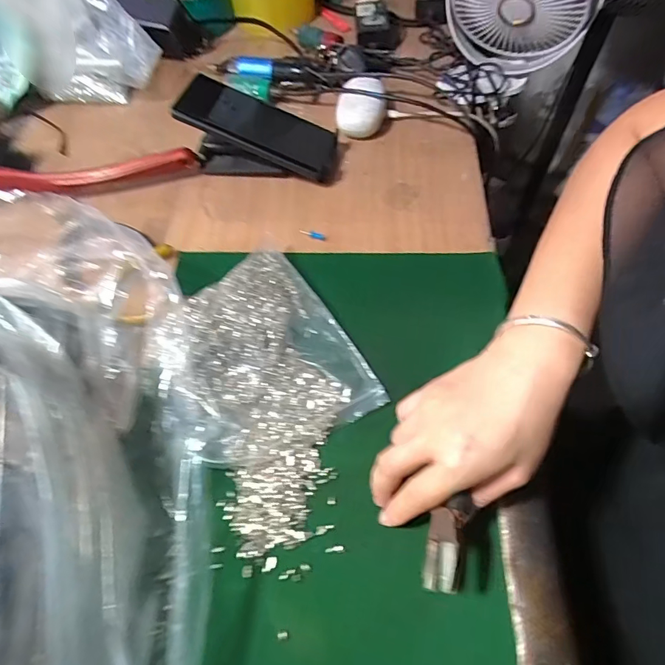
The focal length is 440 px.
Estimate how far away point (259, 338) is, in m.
0.338
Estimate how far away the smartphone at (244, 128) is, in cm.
46.9
